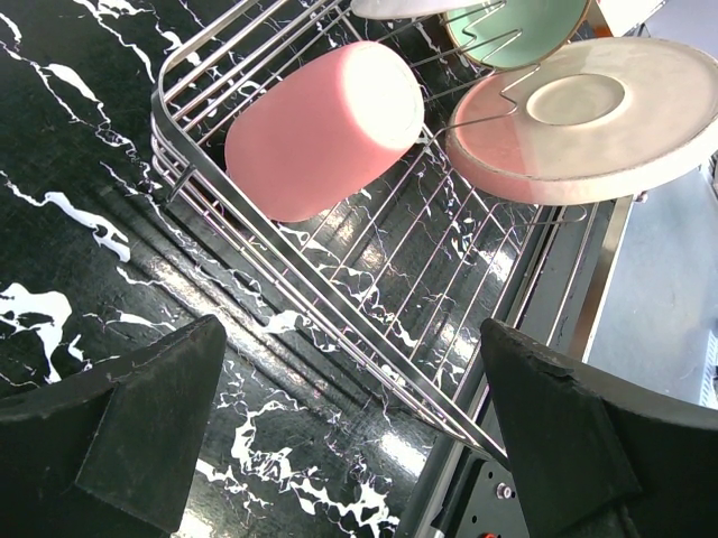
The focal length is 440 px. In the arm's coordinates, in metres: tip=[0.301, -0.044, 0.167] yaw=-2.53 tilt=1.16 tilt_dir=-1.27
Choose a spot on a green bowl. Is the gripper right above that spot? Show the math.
Green bowl: pixel (546, 22)
Spot straight below the gripper: (216, 341)
Gap right in the image ≈ 0.235 m
Gap up in the image ≈ 0.279 m
Image right, in the arm's axes = (cos(yaw), sin(yaw)) = (cos(-2.53), sin(-2.53)) = (-0.819, -0.574)
Image up, in the arm's axes = (-sin(yaw), cos(yaw)) = (0.574, -0.819)
Move = gap right × image right + gap up × image up = 0.235 × (-0.819, -0.574) + 0.279 × (0.574, -0.819) = (-0.032, -0.363) m
Goal = tip + move = (0.301, -0.044) + (-0.032, -0.363) = (0.269, -0.407) m
Distance to move = √((-0.032)² + (-0.363)²) = 0.364 m
Lined up (within 0.02 m)? 0.364 ≥ 0.02, so no
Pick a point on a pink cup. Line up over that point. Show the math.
Pink cup: pixel (342, 118)
Spot straight below the gripper: (216, 341)
Gap right in the image ≈ 0.007 m
Gap up in the image ≈ 0.092 m
Image right, in the arm's axes = (cos(yaw), sin(yaw)) = (cos(-2.53), sin(-2.53)) = (-0.819, -0.574)
Image up, in the arm's axes = (-sin(yaw), cos(yaw)) = (0.574, -0.819)
Move = gap right × image right + gap up × image up = 0.007 × (-0.819, -0.574) + 0.092 × (0.574, -0.819) = (0.047, -0.079) m
Goal = tip + move = (0.301, -0.044) + (0.047, -0.079) = (0.348, -0.123) m
Distance to move = √(0.047² + (-0.079)²) = 0.092 m
Lined up already (within 0.02 m)? 0.092 ≥ 0.02, so no
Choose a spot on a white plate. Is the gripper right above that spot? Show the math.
White plate: pixel (614, 118)
Spot straight below the gripper: (216, 341)
Gap right in the image ≈ 0.231 m
Gap up in the image ≈ 0.164 m
Image right, in the arm's axes = (cos(yaw), sin(yaw)) = (cos(-2.53), sin(-2.53)) = (-0.819, -0.574)
Image up, in the arm's axes = (-sin(yaw), cos(yaw)) = (0.574, -0.819)
Move = gap right × image right + gap up × image up = 0.231 × (-0.819, -0.574) + 0.164 × (0.574, -0.819) = (-0.095, -0.267) m
Goal = tip + move = (0.301, -0.044) + (-0.095, -0.267) = (0.206, -0.311) m
Distance to move = √((-0.095)² + (-0.267)²) = 0.283 m
Lined up (within 0.02 m)? 0.283 ≥ 0.02, so no
